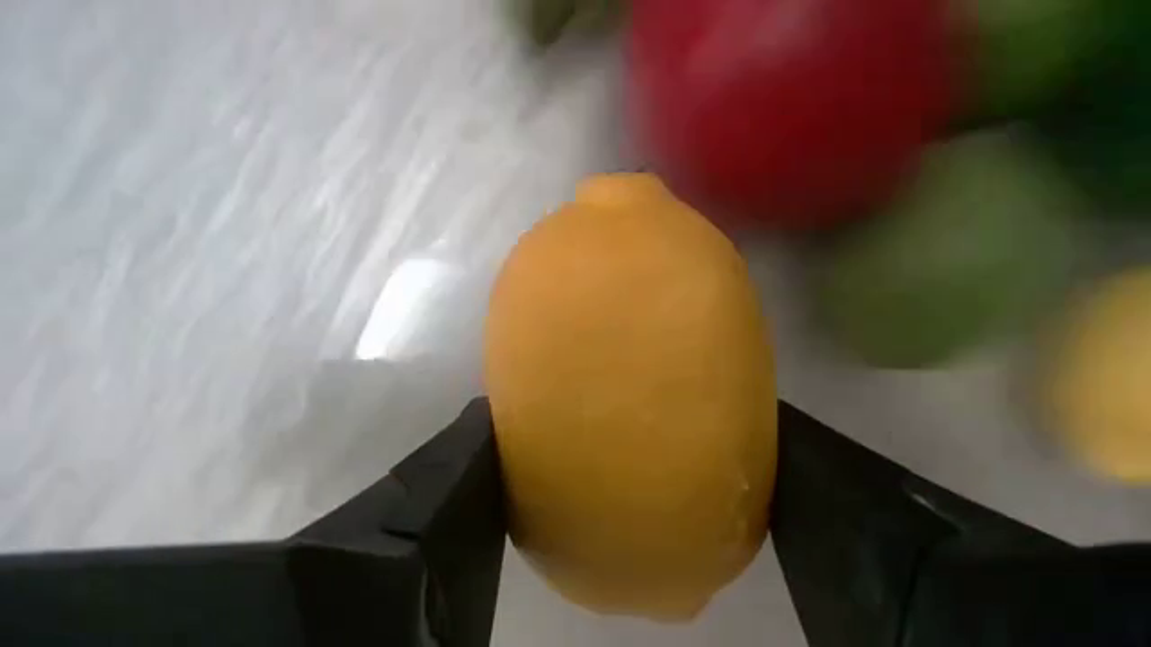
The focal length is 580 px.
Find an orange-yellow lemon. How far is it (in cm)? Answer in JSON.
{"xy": [630, 396], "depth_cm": 8.3}
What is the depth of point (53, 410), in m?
0.140
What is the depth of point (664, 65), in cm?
11.3
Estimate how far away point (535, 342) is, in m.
0.087
